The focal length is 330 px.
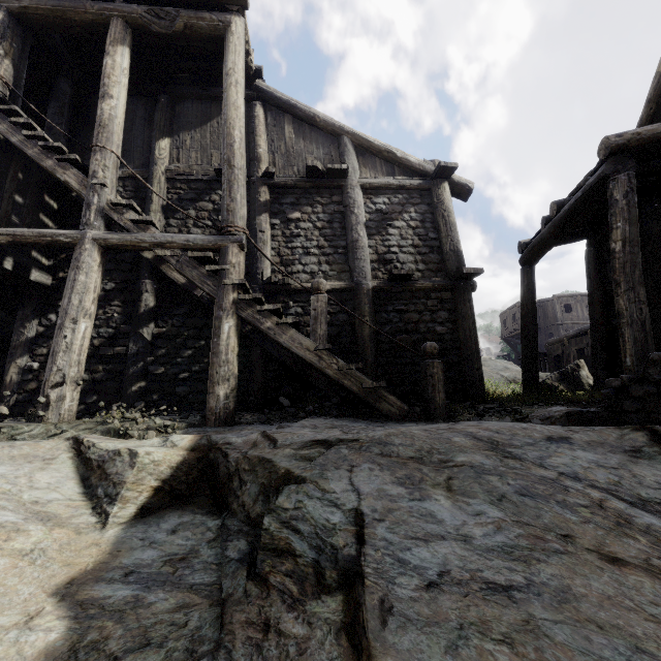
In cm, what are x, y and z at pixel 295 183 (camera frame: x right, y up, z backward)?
(-89, 377, -847)

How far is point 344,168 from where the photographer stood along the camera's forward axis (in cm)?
830

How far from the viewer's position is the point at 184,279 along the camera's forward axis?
7.51 meters

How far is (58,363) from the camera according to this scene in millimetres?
4895

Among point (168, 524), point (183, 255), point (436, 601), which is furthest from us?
point (183, 255)

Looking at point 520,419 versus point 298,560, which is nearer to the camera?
point 298,560

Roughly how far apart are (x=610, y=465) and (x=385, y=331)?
209 inches

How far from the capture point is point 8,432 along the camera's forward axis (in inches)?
164

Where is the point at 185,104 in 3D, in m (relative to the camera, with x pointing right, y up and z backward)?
(-3.87, 6.02, -8.81)

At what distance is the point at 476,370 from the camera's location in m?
7.67

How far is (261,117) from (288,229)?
3341 millimetres

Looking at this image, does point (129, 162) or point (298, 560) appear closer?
point (298, 560)

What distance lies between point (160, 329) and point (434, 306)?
6.34 meters

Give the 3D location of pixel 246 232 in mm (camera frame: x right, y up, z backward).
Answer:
(-1475, 1711, -5793)

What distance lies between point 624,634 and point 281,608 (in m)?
1.96

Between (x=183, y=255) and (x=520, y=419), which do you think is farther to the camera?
(x=183, y=255)

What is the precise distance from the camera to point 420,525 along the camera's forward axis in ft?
7.54

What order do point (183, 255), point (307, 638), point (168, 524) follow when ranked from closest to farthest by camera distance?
point (307, 638)
point (168, 524)
point (183, 255)

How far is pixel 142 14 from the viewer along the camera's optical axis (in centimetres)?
659

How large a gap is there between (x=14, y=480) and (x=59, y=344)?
2677 mm

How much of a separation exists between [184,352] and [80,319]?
2363 millimetres

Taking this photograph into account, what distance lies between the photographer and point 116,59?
6348 millimetres

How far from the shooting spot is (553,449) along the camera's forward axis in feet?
9.45
